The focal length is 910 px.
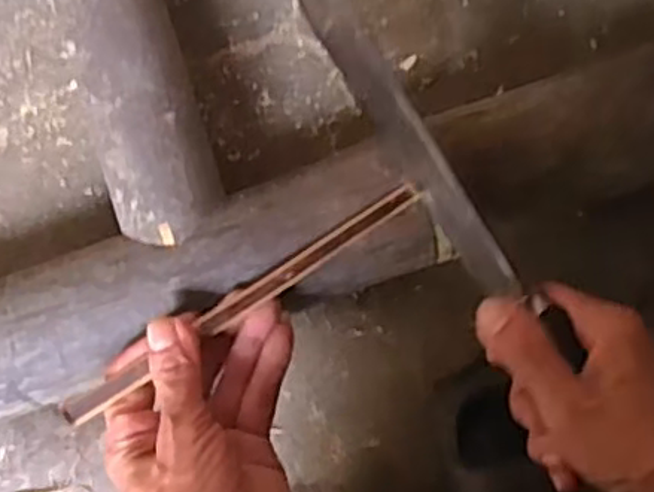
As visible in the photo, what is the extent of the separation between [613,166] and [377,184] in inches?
4.78

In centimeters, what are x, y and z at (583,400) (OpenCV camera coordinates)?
(10.7, 6.5, 37.7)

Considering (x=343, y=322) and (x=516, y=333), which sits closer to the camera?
(x=516, y=333)

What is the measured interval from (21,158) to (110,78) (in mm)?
105

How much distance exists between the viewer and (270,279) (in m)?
0.43

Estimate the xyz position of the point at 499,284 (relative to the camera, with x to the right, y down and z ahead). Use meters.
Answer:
(0.079, 0.017, 0.412)

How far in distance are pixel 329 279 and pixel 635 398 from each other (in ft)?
0.51

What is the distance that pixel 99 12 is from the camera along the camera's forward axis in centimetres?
44.6

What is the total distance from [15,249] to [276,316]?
0.18m

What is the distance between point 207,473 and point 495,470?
0.571ft

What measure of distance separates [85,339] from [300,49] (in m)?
0.20

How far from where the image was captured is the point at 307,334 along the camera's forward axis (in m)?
0.52

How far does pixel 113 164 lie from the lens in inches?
17.90

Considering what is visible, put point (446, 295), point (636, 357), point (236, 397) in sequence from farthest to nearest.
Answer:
point (446, 295) → point (236, 397) → point (636, 357)

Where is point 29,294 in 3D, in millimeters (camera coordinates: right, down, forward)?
(-147, 24, 449)

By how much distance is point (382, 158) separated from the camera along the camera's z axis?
17.39 inches

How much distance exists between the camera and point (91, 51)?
448 mm

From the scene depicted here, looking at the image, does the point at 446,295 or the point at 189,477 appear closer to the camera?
the point at 189,477

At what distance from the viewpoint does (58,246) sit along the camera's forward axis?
20.66 inches

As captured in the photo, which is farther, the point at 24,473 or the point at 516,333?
the point at 24,473

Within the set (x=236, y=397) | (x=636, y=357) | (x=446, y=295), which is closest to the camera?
(x=636, y=357)

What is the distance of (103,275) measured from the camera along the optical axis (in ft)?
1.47

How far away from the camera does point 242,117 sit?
51.6cm
